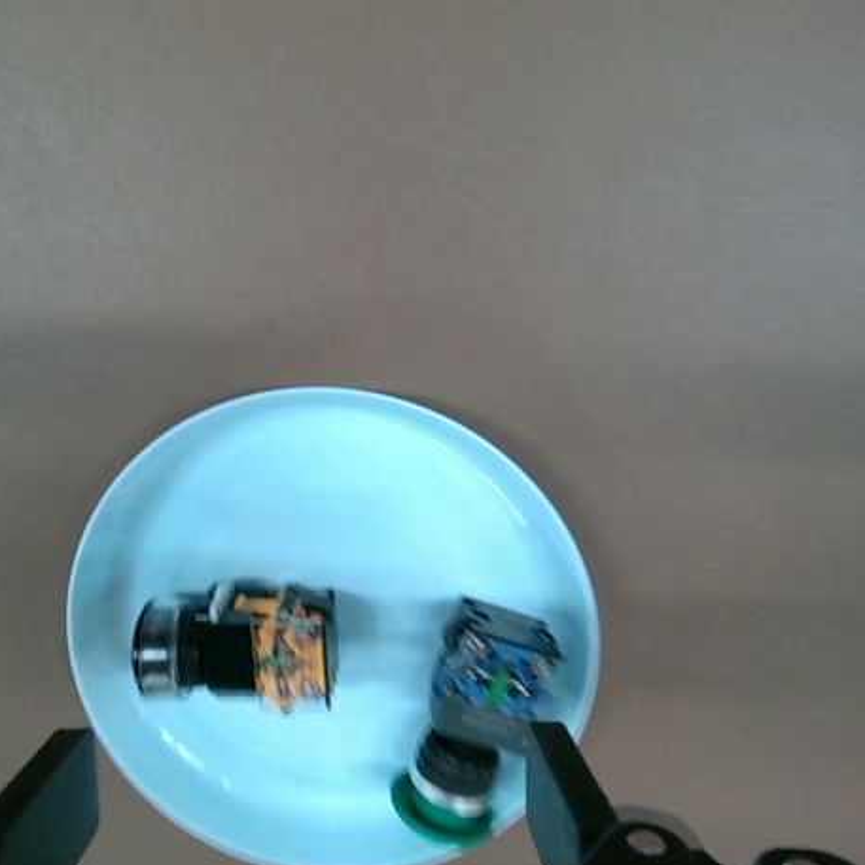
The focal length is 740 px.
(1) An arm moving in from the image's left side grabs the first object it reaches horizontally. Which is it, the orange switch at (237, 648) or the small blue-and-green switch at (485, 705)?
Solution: the orange switch
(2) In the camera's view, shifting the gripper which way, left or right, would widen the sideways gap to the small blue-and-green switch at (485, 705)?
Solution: left
